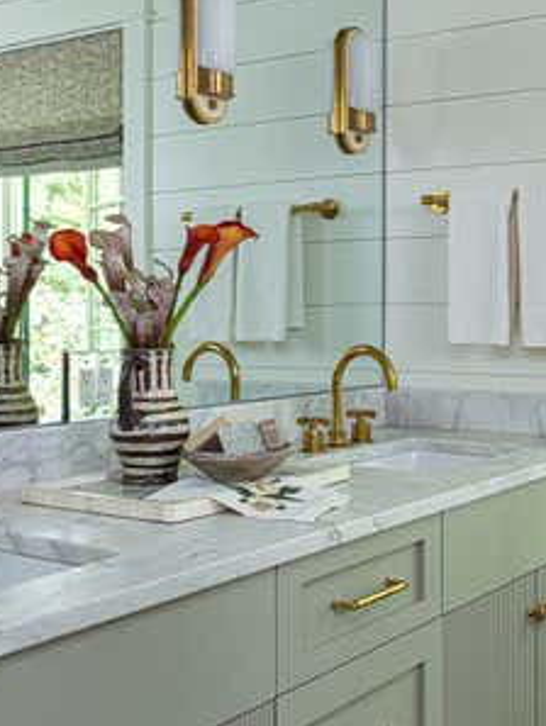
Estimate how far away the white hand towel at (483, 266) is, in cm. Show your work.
Edges: (479, 184), (478, 347)
True size ≈ 39.3 cm
Size in the image = √((479 - 478)² + (347 - 184)²) = 163 px
Focal length ≈ 1090 px
Distance from the camera = focal length × true size / size in the image = 1090 × 39.3 / 163 = 262.8 cm
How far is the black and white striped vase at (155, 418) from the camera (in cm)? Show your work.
Edges: (148, 349), (147, 487)
True size ≈ 23.8 cm
Size in the image = √((148 - 147)² + (487 - 349)²) = 138 px
Distance from the camera = focal length × true size / size in the image = 1090 × 23.8 / 138 = 188.0 cm
